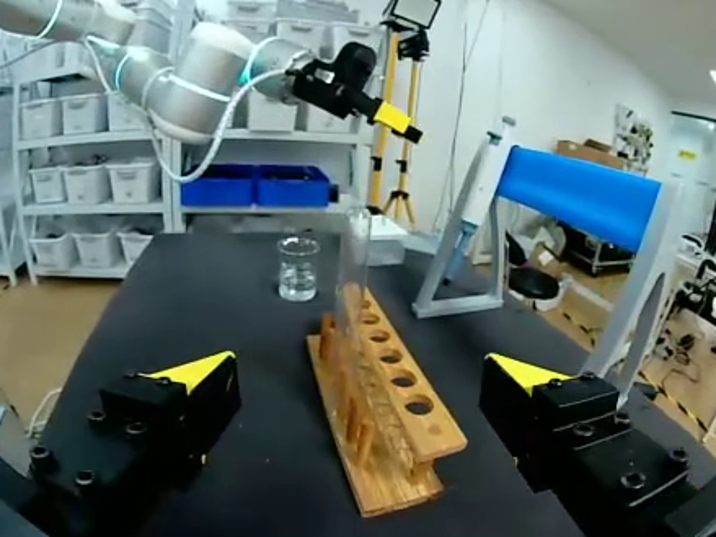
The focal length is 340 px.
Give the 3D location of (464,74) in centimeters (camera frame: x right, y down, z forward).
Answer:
(86.3, -155.6, 237.4)

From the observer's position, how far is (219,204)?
178.8 cm

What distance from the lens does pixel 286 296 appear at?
0.523 metres

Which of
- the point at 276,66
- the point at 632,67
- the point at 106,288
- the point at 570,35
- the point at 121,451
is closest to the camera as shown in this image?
the point at 121,451

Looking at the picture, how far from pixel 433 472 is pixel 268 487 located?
135 millimetres

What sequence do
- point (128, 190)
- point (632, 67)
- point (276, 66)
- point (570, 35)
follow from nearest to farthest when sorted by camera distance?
point (276, 66) → point (128, 190) → point (570, 35) → point (632, 67)

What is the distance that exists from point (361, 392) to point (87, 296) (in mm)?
2189

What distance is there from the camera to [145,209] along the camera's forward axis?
5.482 ft

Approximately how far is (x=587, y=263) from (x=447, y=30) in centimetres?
245.7

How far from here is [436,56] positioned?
2256 mm

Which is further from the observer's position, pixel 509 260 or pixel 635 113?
pixel 635 113

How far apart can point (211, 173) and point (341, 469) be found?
2.095 meters

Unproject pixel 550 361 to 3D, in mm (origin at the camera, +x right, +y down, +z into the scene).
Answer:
(265, 134, 413)

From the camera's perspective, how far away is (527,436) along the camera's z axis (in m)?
0.080

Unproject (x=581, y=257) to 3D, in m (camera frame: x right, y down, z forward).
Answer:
(2.154, -0.065, 2.824)

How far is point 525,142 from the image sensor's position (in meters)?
2.777

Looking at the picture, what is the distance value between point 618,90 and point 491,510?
15.345ft

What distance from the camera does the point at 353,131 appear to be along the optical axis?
222.2 cm

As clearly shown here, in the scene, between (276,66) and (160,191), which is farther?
(160,191)

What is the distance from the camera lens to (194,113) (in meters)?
0.395

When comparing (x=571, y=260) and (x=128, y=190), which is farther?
(x=571, y=260)

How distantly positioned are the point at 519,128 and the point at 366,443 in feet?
10.472

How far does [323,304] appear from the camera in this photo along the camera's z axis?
0.524 metres
